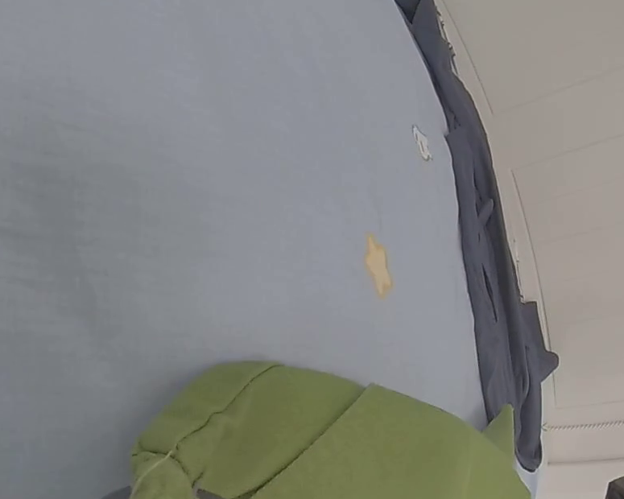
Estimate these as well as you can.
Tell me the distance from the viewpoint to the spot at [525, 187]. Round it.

about 91 cm

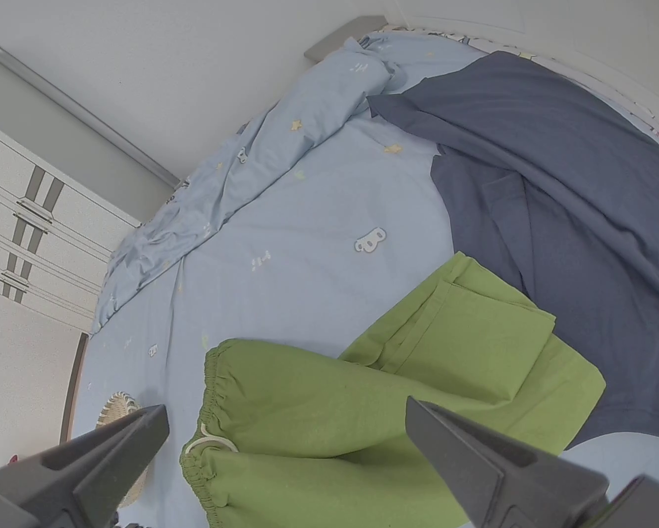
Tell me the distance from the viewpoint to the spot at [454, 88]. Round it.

about 45 cm

